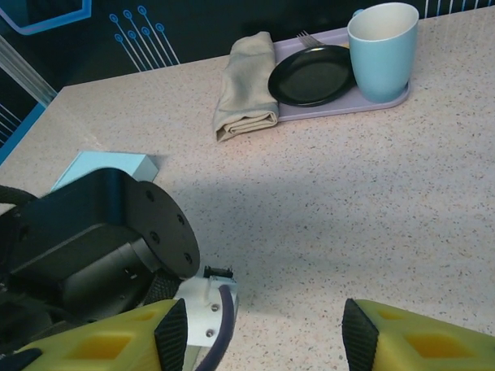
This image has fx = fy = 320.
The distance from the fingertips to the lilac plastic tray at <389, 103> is 425 mm.
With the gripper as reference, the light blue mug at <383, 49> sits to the right.
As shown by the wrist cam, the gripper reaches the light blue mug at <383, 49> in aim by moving up.
